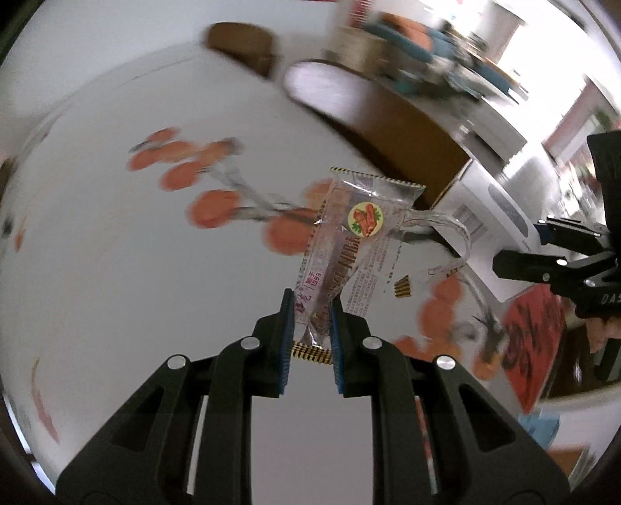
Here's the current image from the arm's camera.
How far is the surface at x=268, y=107 from me, looking through this camera?
0.37 m
At what distance from the camera does the surface at x=307, y=277 appear?
0.12 m
Say which is nearer to the lens: the surface at x=463, y=129 or the surface at x=309, y=231.
the surface at x=309, y=231
Distance from the surface at x=307, y=277 to the surface at x=309, y=231?
0.15 m
what depth is the surface at x=498, y=148 at
1.88 m
What's the camera depth reading for the surface at x=437, y=117?
2.02 m
